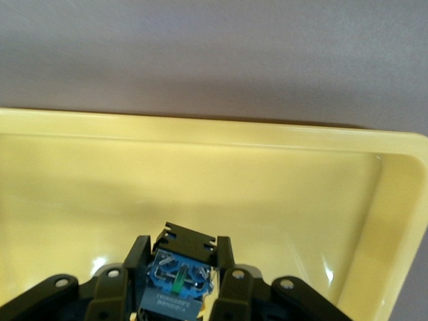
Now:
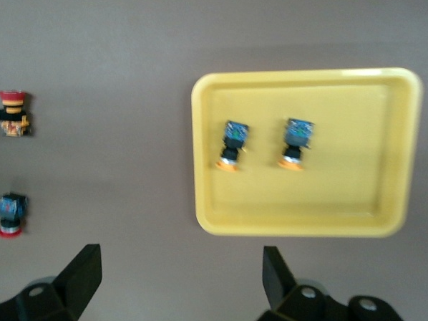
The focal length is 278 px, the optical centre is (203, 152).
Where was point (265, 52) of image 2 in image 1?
[119, 59]
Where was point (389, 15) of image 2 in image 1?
[409, 7]
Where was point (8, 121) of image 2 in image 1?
out of view
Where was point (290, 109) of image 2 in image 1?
[178, 188]
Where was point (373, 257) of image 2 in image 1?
out of view
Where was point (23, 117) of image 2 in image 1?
out of view
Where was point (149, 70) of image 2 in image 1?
out of view
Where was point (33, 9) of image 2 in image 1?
out of view
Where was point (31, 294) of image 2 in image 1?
on the gripper
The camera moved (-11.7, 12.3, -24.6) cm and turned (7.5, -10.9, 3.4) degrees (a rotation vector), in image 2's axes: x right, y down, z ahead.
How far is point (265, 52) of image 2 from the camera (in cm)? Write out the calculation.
In image 1: (119, 59)
Lens distortion: small
With the camera's turn undone = (119, 59) rotated by (-7.5, 10.9, -3.4) degrees = (172, 104)
Disparity in x = 172 - 265 = -93 px
Pixels from centre = 172 - 203 = -31 px
Depth = (focal length * move right - pixels from centre * move ahead) / disparity = (278 * (-11.7) - (-31) * (-24.6)) / (-93) = (-3252.6 - 762.6) / (-93) = -4015.2 / (-93) = 43.2 cm
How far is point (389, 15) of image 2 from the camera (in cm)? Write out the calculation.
In image 1: (409, 7)
Lens distortion: small
With the camera's turn undone = (409, 7) rotated by (-7.5, 10.9, -3.4) degrees = (477, 16)
Disparity in x = 477 - 389 = 88 px
Pixels from centre = 477 - 203 = 274 px
Depth = (focal length * move right - pixels from centre * move ahead) / disparity = (278 * (-11.7) - 274 * (-24.6)) / 88 = (-3252.6 - (-6740.4)) / 88 = 3487.8 / 88 = 39.6 cm
